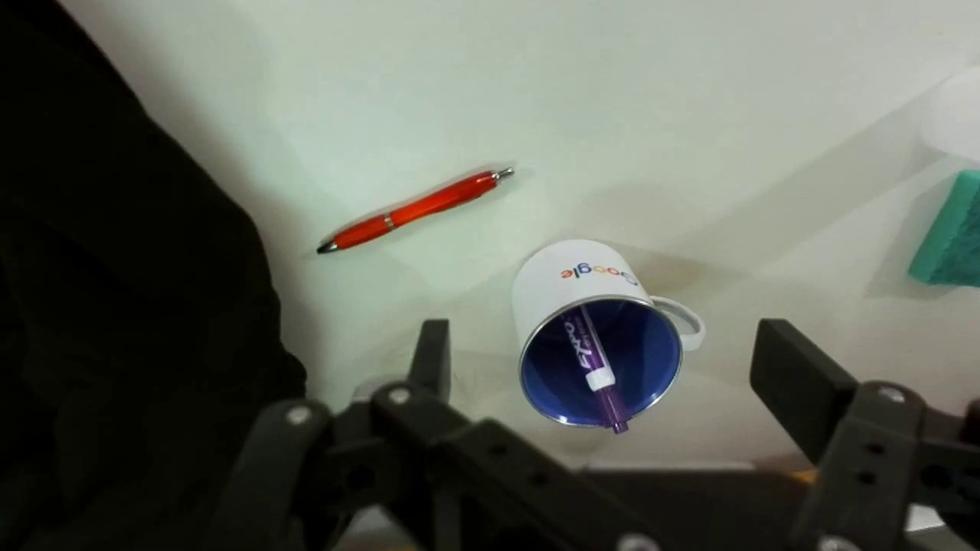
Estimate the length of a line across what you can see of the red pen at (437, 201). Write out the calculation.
True size ≈ 13.7 cm
Edge pixels: (317, 251), (513, 170)
Size in pixels = √((513 - 317)² + (251 - 170)²) = 212 px
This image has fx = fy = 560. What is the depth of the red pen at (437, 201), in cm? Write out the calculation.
Depth = focal length × true size / size in pixels = 560 × 13.7 / 212 = 36.2 cm
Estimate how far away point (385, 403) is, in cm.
11.2
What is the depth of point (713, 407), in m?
0.474
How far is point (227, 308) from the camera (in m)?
0.323
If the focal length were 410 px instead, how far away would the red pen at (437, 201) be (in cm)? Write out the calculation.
Depth = focal length × true size / size in pixels = 410 × 13.7 / 212 = 26.5 cm
